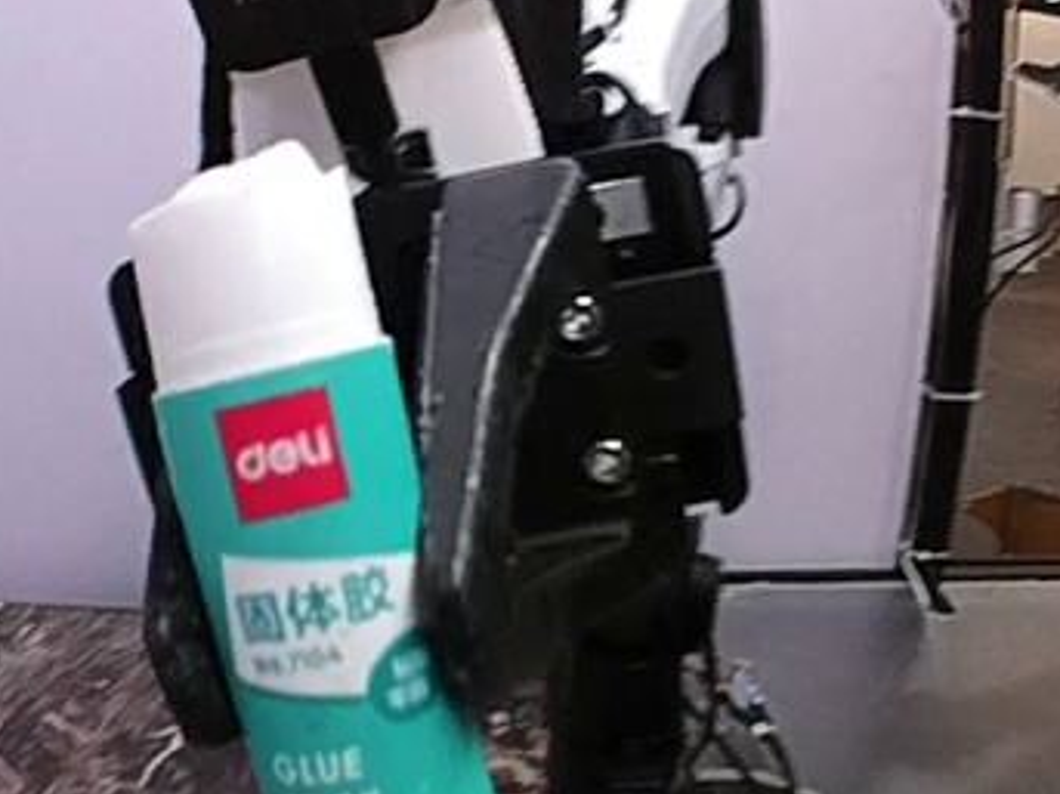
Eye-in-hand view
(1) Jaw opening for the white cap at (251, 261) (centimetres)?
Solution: Maybe 2.0cm.
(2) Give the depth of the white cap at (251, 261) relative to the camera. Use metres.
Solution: Maybe 0.086m.
